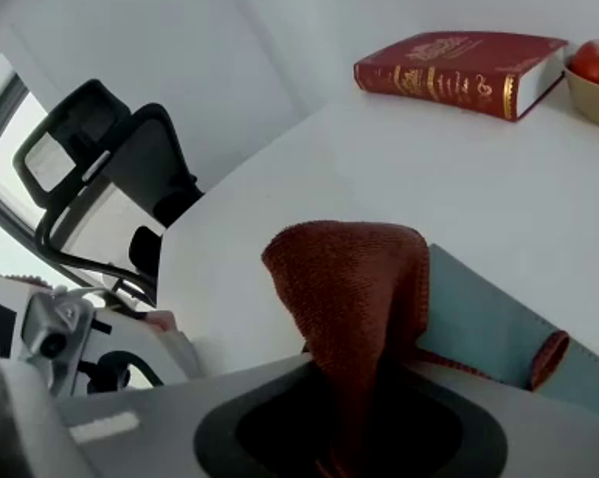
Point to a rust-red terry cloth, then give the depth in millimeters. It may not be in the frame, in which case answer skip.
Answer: (346, 287), 89 mm
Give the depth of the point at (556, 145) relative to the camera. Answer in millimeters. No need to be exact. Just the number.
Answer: 120
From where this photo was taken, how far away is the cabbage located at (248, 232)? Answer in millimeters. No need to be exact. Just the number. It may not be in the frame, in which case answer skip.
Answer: skip
